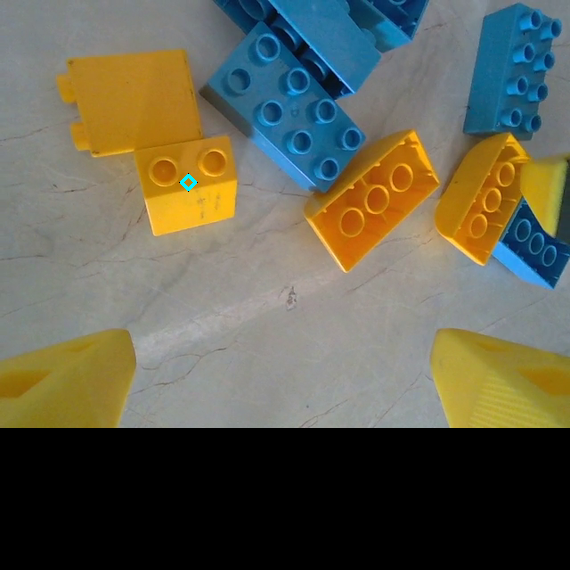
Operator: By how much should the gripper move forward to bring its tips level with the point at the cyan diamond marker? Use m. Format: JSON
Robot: {"answer_m": 0.040}
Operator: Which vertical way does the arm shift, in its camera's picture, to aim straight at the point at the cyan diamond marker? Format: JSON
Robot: {"answer": "up"}
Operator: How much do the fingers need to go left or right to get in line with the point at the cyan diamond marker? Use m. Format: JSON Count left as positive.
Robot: {"left_m": 0.031}
